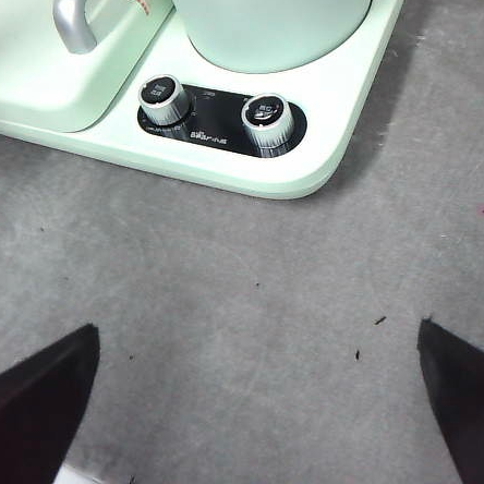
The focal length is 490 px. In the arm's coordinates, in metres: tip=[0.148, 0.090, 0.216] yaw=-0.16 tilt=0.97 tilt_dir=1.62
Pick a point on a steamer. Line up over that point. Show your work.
Steamer: pixel (266, 15)
Spot straight below the gripper: (353, 454)
Error right in the picture ≈ -0.020 m
Error up in the picture ≈ 0.251 m
Picture right, in the arm's axes = (cos(yaw), sin(yaw)) = (cos(-0.16), sin(-0.16)) = (0.987, -0.159)
Picture up, in the arm's axes = (-sin(yaw), cos(yaw)) = (0.159, 0.987)
Move = error right × picture right + error up × picture up = -0.020 × (0.987, -0.159) + 0.251 × (0.159, 0.987) = (0.020, 0.251) m
Target = tip + move = (0.148, 0.090) + (0.020, 0.251) = (0.168, 0.341) m
Length of the move = √(0.020² + 0.251²) = 0.252 m
Lined up before moving (within 0.02 m)? 0.252 ≥ 0.02, so no
